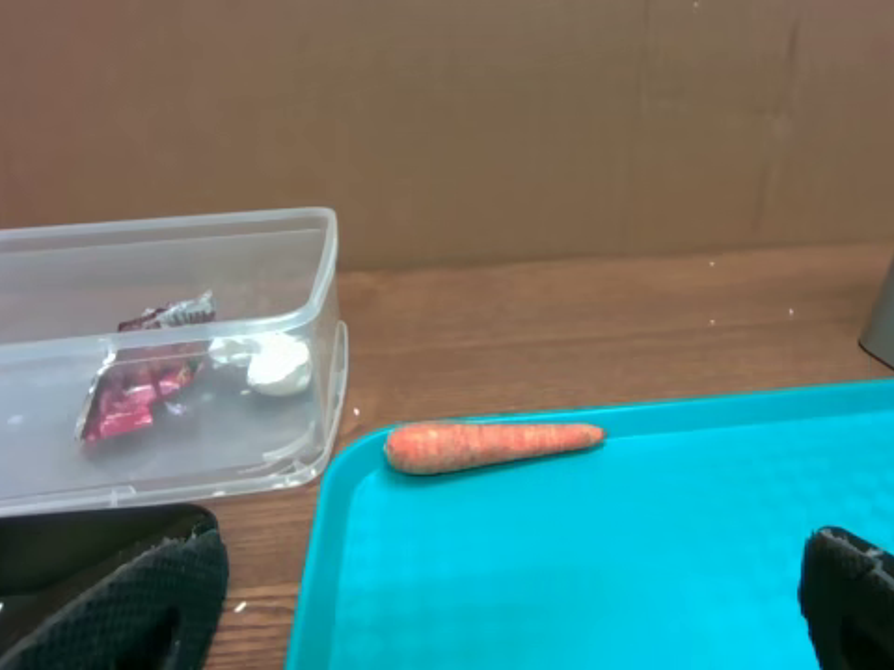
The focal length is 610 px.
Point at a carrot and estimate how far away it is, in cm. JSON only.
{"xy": [429, 447], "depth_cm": 33.3}
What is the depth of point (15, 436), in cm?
30.8
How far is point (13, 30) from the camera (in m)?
0.481
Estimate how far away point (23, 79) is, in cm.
50.0
